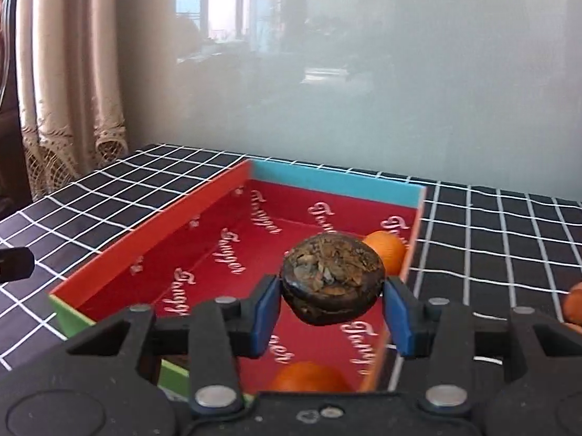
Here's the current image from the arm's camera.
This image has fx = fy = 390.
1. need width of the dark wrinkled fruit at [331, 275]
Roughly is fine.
roughly 0.03 metres
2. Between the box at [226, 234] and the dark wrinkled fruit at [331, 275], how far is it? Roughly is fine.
roughly 0.23 metres
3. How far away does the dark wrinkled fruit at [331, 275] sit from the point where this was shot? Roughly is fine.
roughly 0.13 metres
